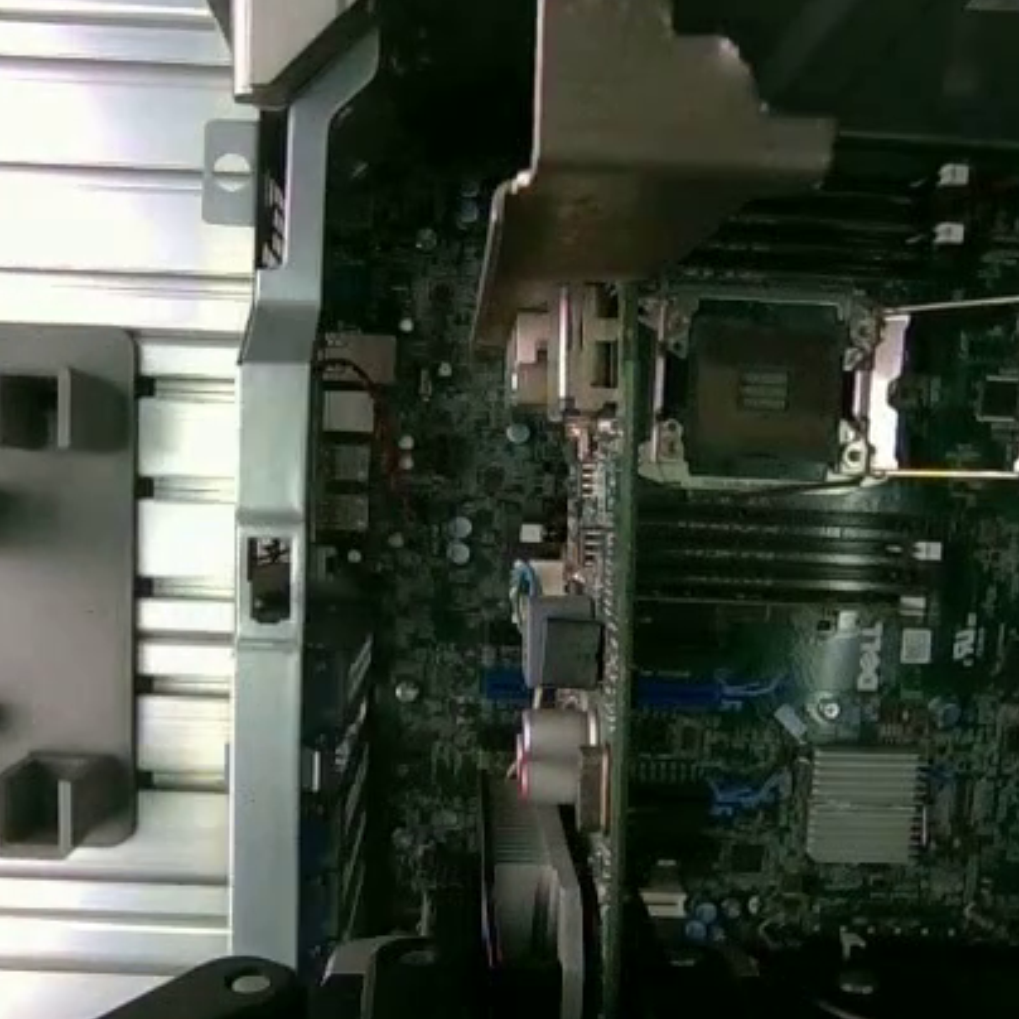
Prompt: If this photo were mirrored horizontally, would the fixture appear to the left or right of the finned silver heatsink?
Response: Right.

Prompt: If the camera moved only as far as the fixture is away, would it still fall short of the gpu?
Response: No.

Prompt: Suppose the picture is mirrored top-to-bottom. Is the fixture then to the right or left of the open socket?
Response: Left.

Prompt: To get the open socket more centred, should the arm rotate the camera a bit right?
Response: Yes.

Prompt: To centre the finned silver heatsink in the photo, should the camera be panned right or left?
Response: Right.

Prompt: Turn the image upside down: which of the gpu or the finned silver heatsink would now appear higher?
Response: The finned silver heatsink.

